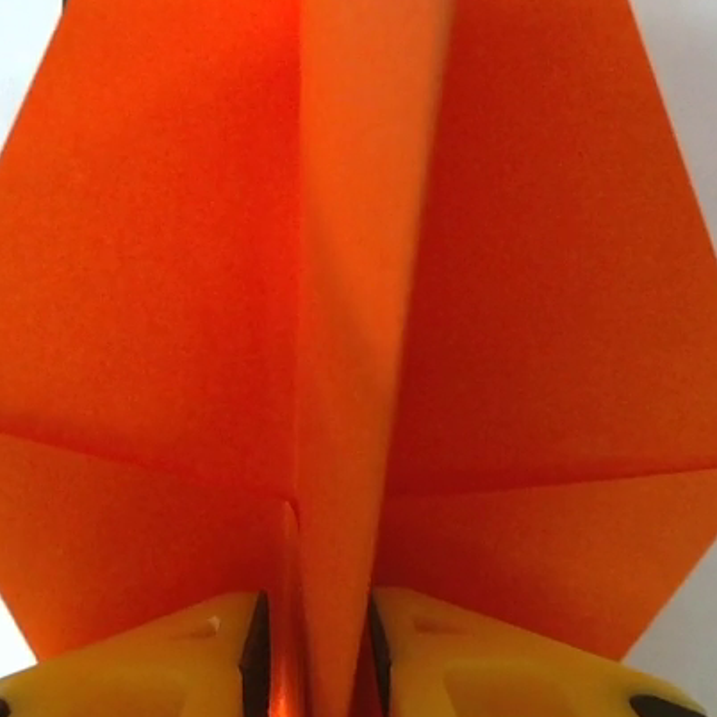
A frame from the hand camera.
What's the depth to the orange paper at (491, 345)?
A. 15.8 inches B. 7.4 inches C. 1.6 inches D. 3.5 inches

D.

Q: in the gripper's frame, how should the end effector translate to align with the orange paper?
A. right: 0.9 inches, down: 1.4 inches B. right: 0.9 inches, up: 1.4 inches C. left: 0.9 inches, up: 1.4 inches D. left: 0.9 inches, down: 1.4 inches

B.

